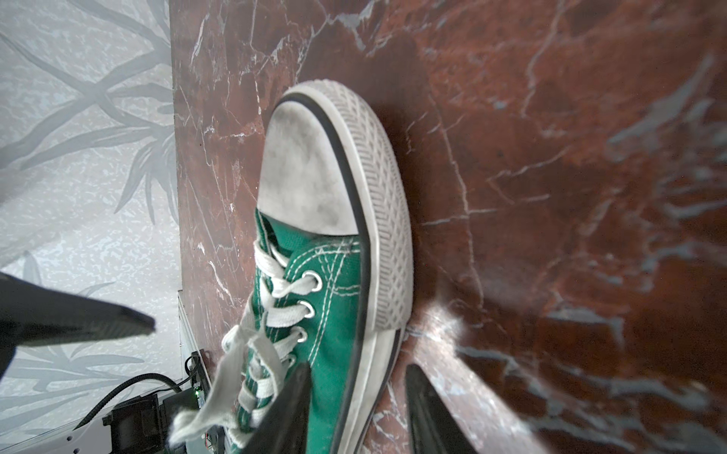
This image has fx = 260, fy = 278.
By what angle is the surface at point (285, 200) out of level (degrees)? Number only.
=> 6
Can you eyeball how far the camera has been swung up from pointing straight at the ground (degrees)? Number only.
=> 46
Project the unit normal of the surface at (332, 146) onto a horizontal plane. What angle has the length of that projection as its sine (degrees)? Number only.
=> 36
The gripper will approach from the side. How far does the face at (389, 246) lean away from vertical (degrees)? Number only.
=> 19
